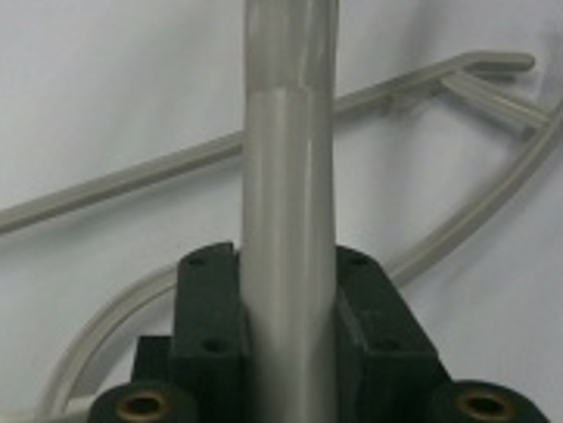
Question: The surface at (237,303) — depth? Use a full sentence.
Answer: The surface at (237,303) appears at a camera distance of 9.1 cm.

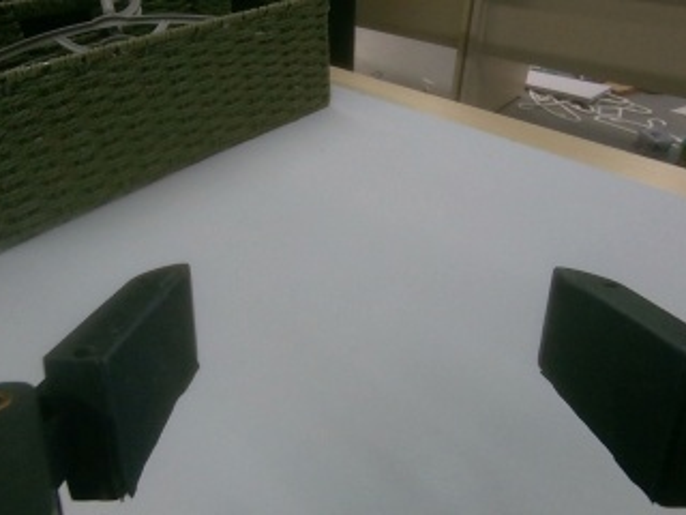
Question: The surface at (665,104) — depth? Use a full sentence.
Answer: The surface at (665,104) appears at a camera distance of 214.0 cm.

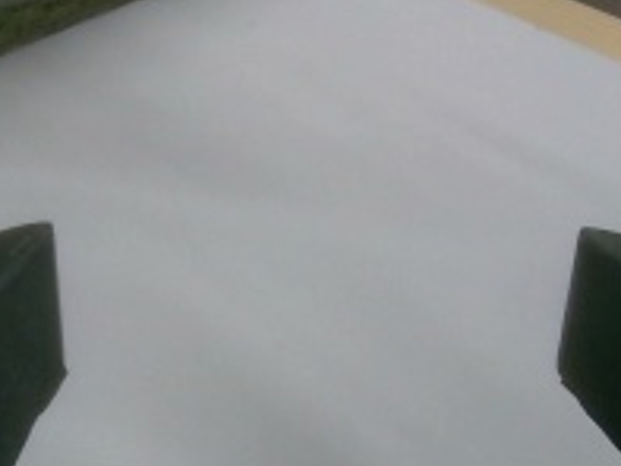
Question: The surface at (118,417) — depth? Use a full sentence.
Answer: The surface at (118,417) appears at a camera distance of 24.5 cm.

